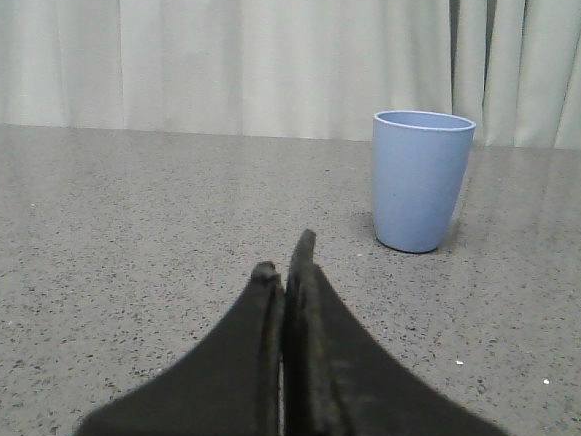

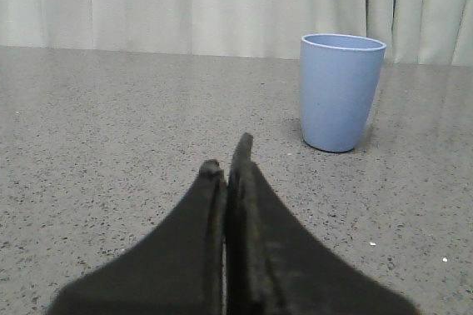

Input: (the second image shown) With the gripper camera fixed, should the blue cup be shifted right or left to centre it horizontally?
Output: left
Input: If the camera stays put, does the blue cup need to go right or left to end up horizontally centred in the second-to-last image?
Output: left
